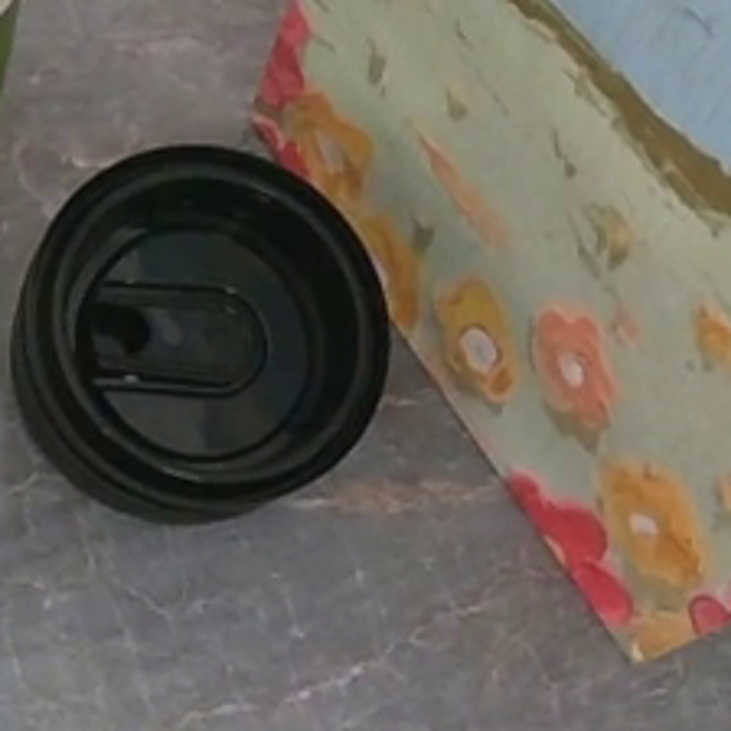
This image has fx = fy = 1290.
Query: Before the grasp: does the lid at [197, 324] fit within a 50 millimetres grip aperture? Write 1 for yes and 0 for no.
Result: 0
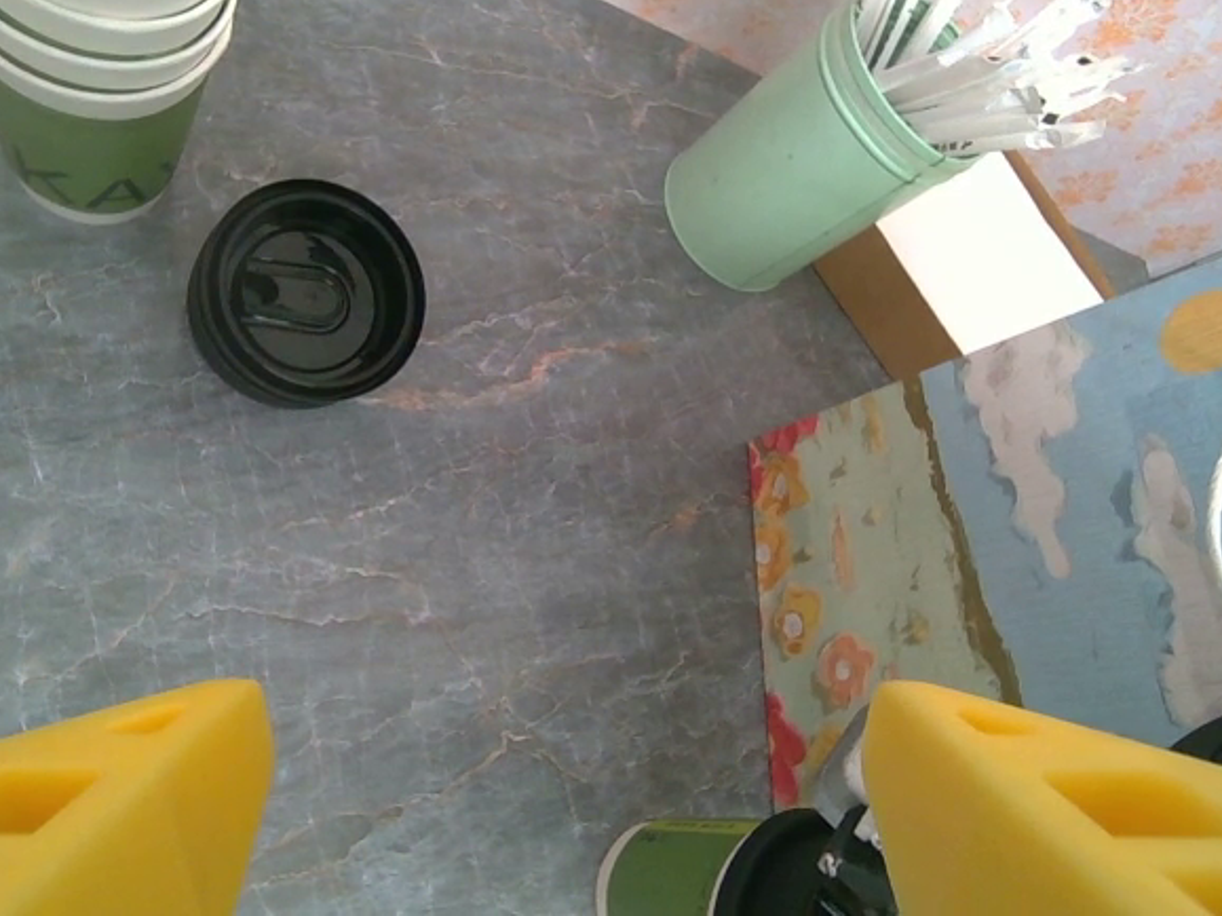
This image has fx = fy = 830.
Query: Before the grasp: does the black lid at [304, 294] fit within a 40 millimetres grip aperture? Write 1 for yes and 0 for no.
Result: 0
